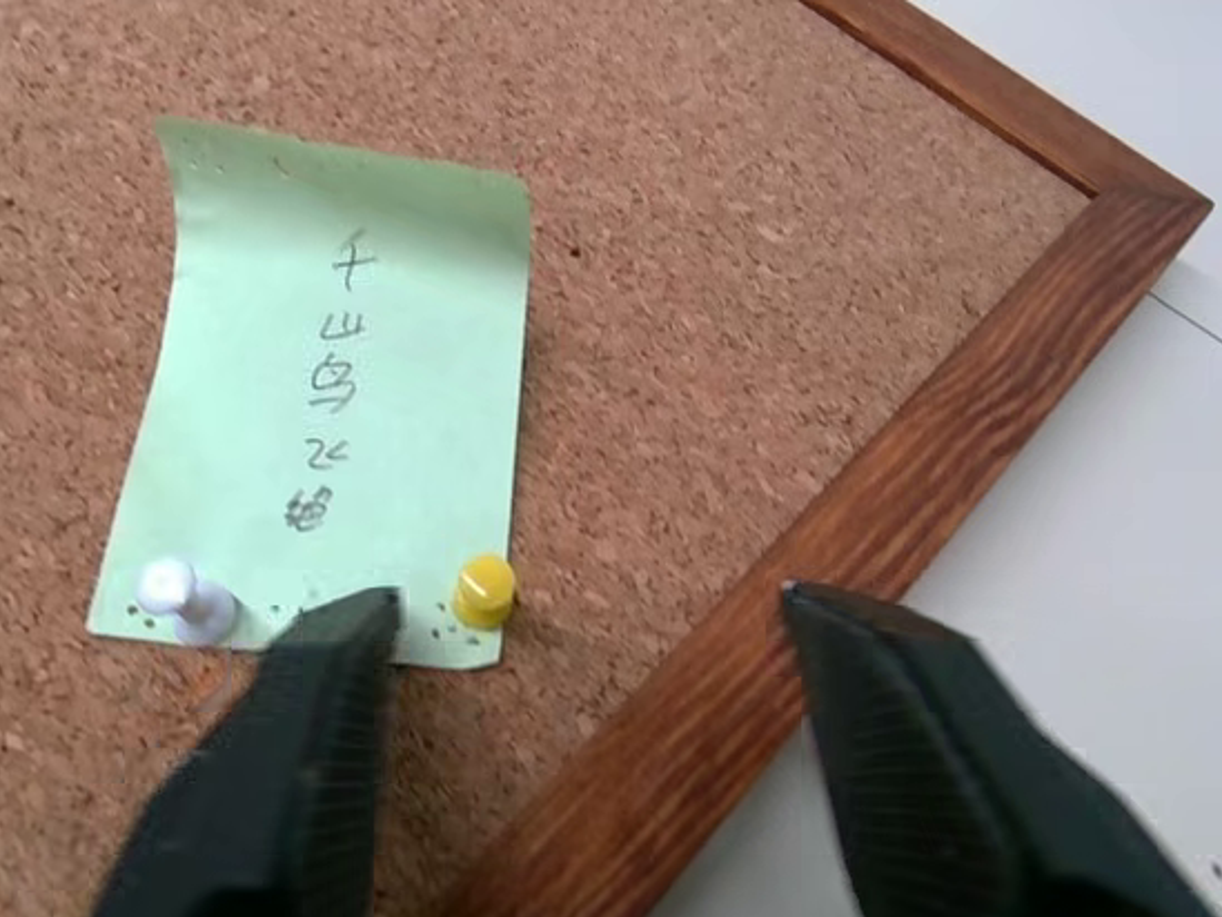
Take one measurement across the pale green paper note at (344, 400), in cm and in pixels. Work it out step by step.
Real size ~ 5.1 cm
Edge pixels: (153, 379), (514, 419)
Size in the image = sqrt((514 - 153)**2 + (419 - 379)**2) = 363 px
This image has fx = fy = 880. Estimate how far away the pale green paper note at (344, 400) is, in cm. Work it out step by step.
Depth = focal length * real size / size in the image = 880 * 5.1 / 363 = 12.4 cm
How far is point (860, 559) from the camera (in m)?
0.12
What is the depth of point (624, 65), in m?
0.17
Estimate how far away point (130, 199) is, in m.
0.14
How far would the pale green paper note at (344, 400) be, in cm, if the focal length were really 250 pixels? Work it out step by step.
Depth = focal length * real size / size in the image = 250 * 5.1 / 363 = 3.5 cm
